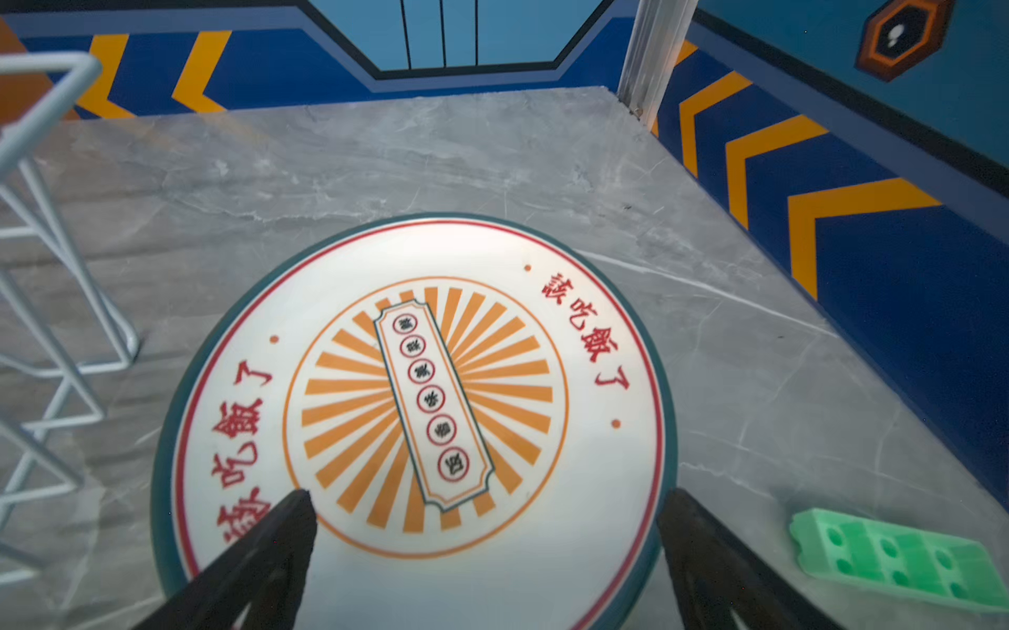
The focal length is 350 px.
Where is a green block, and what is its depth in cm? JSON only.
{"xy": [894, 557], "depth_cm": 12.8}
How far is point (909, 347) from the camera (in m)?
0.229
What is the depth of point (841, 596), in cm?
13.3
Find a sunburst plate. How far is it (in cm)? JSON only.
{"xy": [416, 392], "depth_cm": 14.3}
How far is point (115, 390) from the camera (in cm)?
17.1
